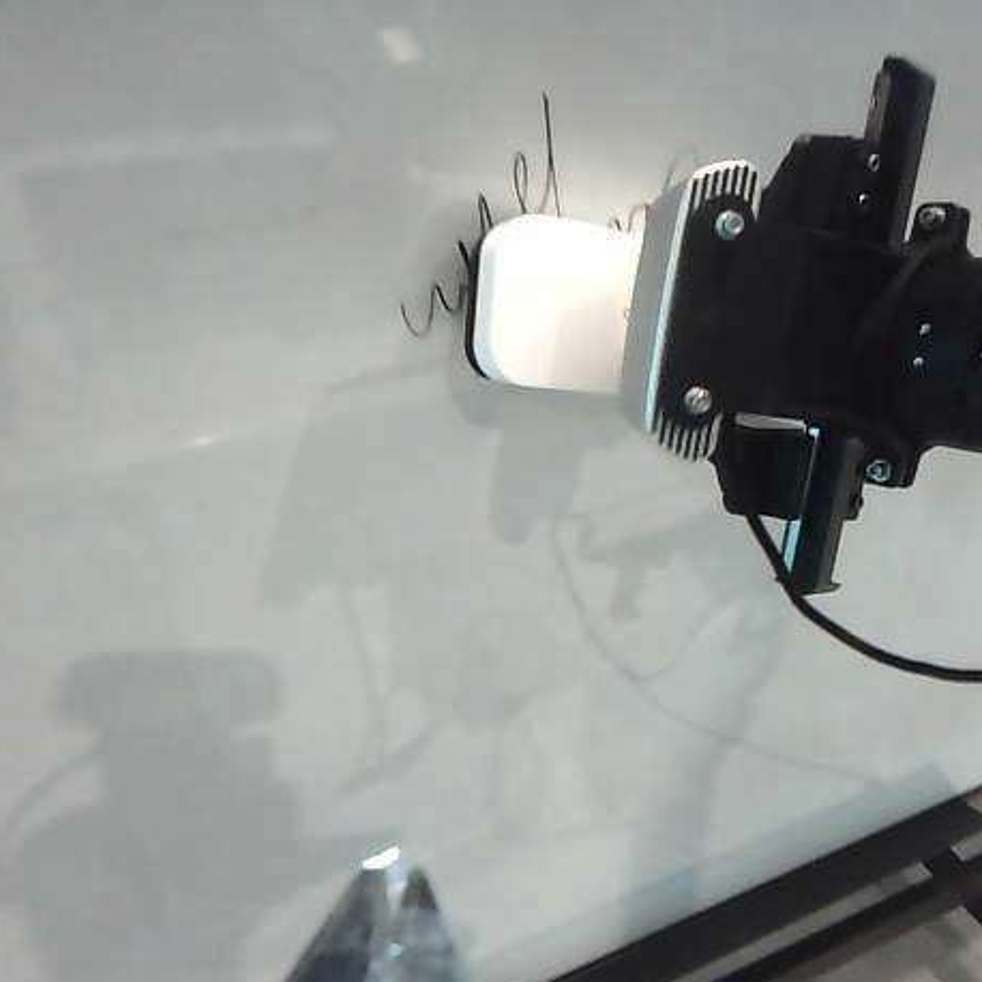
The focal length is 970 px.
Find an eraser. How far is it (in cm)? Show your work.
Position in the image: (554, 303)
Edges: (541, 388), (563, 217)
Apparent size = √((563 − 541)² + (388 − 217)²) = 172 px
Real size ≈ 6.6 cm
Distance = focal length × real size ÷ apparent size = 970 × 6.6 ÷ 172 = 37.2 cm
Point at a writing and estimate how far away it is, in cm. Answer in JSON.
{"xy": [483, 211], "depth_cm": 36.1}
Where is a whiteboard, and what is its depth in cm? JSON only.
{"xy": [108, 429], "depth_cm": 34.1}
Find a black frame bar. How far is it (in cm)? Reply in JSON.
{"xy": [813, 899], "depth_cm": 69.6}
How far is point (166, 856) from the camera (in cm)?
44.0
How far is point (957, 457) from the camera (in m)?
0.556
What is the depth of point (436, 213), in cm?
35.4
